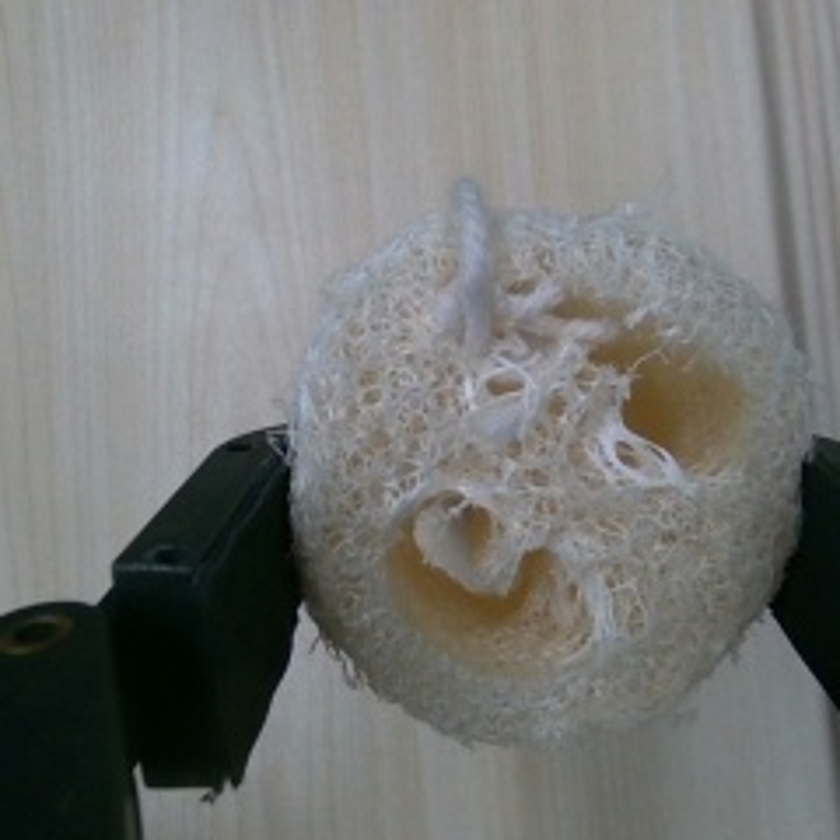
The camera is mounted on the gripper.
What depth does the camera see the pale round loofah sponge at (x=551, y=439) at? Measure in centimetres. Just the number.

7.0

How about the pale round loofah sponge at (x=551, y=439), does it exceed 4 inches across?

no

